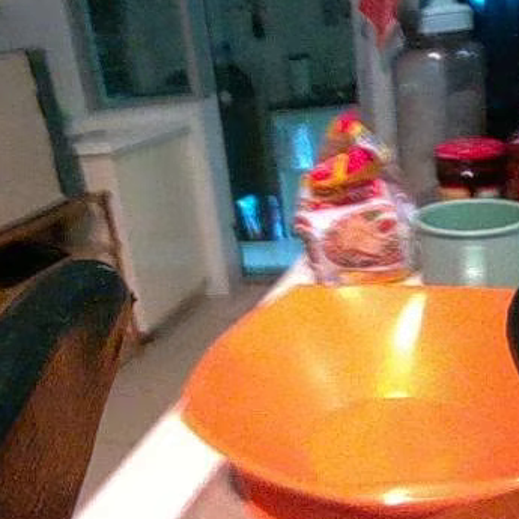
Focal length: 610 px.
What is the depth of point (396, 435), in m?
0.304
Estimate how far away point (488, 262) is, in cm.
39.3
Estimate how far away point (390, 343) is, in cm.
34.0
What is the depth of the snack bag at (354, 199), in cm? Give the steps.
Real size ≈ 9.0 cm
Endpoints: (300, 199), (406, 199)
Size in pixels = 406 - 300 = 106 px
Distance from the camera = focal length * real size / size in pixels = 610 * 9.0 / 106 = 51.8 cm
